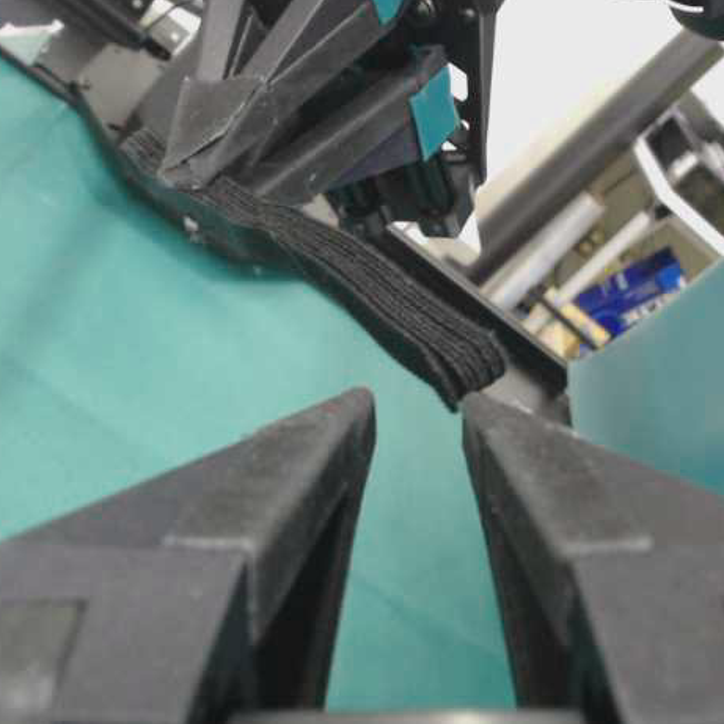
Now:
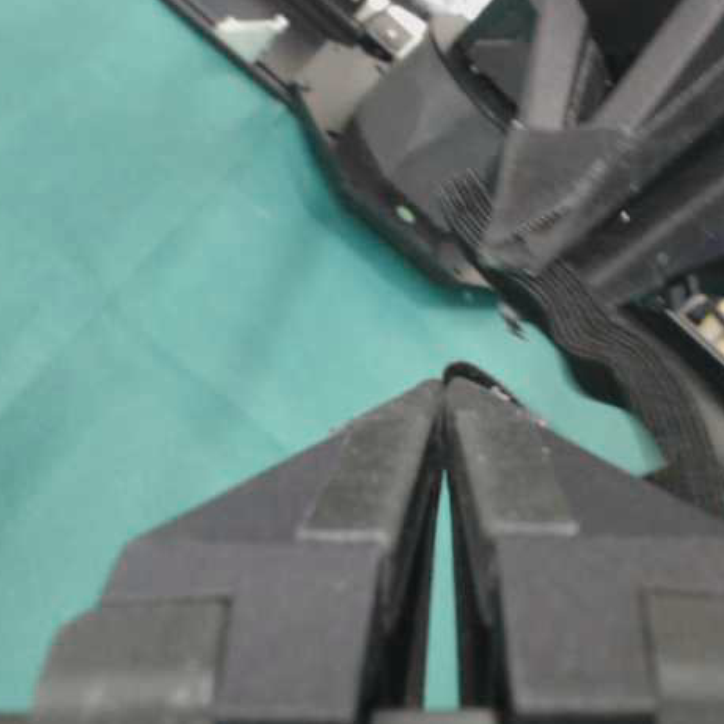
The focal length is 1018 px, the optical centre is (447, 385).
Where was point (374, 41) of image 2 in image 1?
[157, 44]
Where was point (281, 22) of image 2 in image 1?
[58, 26]
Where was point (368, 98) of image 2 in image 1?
[149, 94]
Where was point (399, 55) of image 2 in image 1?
[176, 52]
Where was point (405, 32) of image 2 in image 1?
[185, 32]
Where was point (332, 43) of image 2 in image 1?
[113, 45]
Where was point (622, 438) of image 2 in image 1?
[412, 393]
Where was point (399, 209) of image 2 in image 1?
hidden
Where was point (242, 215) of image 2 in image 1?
[26, 202]
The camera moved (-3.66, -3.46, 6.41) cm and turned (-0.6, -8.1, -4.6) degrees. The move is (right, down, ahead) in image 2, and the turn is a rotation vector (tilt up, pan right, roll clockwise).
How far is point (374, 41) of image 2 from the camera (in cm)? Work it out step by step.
Same point in image 1: (157, 44)
Lens distortion: small
Without the rotation = (157, 44) rotated by (0.6, 8.1, 4.6) degrees = (334, 26)
Parallax in x = 334 − 374 = -40 px
Pixels from centre = 334 − 447 = -113 px
Depth = (focal length × move right − pixels from centre × move ahead) ÷ parallax = (1018 × (-3.66) − (-113) × 6.41) ÷ (-40) = (-3725.88 − (-724.33)) ÷ (-40) = -3001.55 ÷ (-40) = 75.0 cm
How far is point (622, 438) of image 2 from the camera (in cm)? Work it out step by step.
Same point in image 1: (412, 393)
Lens distortion: small
Without the rotation = (412, 393) rotated by (0.6, 8.1, 4.6) degrees = (556, 385)
Parallax in x = 556 − 622 = -66 px
Pixels from centre = 556 − 447 = 109 px
Depth = (focal length × move right − pixels from centre × move ahead) ÷ parallax = (1018 × (-3.66) − 109 × 6.41) ÷ (-66) = (-3725.88 − 698.69) ÷ (-66) = -4424.57 ÷ (-66) = 67.0 cm
